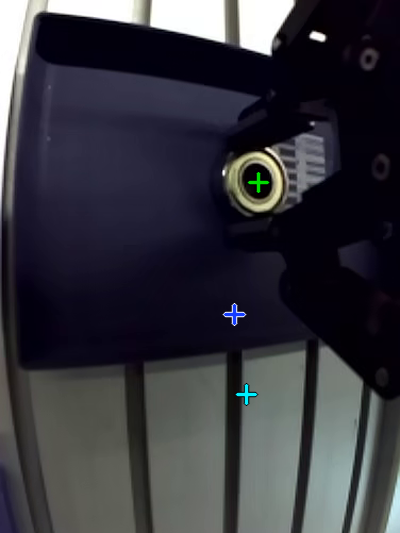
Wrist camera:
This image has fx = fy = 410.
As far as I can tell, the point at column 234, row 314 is 184 millimeters from the camera.
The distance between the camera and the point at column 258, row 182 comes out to 177 millimeters.
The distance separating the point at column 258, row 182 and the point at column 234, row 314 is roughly 60 millimeters.
